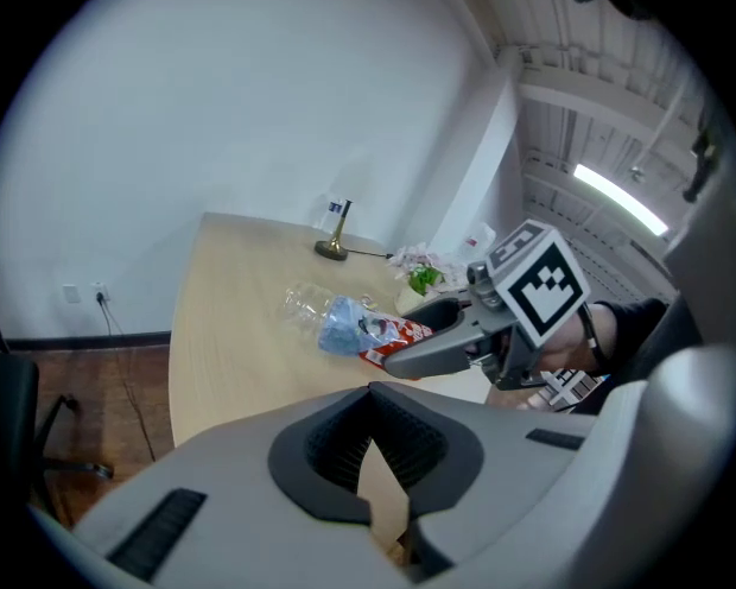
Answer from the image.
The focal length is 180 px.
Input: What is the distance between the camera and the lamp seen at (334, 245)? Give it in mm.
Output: 638 millimeters
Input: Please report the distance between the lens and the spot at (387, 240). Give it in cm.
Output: 130.4 centimeters
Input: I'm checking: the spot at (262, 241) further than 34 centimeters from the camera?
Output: yes
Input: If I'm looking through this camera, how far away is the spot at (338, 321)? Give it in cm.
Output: 15.9 centimeters
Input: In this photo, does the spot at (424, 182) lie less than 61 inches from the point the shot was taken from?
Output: yes
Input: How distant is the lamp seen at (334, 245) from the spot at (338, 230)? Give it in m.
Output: 0.055 meters
